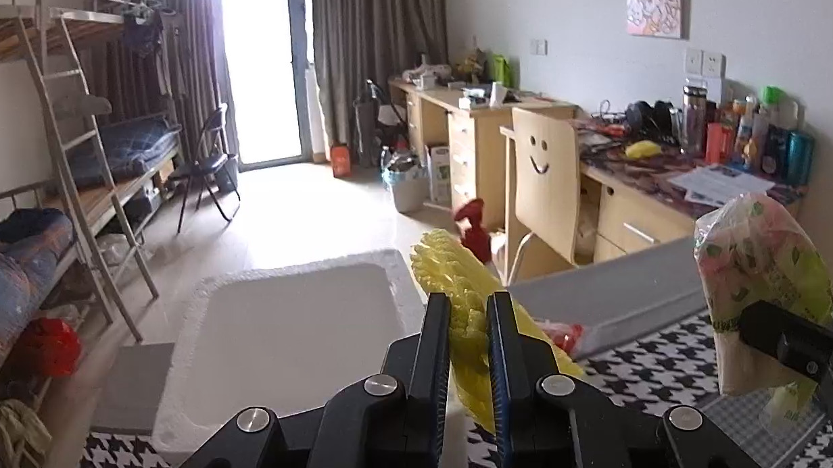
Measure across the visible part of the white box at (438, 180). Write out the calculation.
Actual size: about 37.7 cm
Opposite edges: (438, 145), (438, 204)
Apparent size = 204 - 145 = 59 px
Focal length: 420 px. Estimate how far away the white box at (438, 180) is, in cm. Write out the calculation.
Distance = focal length * actual size / apparent size = 420 * 37.7 / 59 = 268.4 cm
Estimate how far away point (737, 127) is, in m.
1.073
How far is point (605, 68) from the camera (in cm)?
174.2
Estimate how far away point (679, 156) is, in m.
1.137
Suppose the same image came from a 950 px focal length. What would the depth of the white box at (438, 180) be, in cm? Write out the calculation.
Distance = focal length * actual size / apparent size = 950 * 37.7 / 59 = 607.0 cm
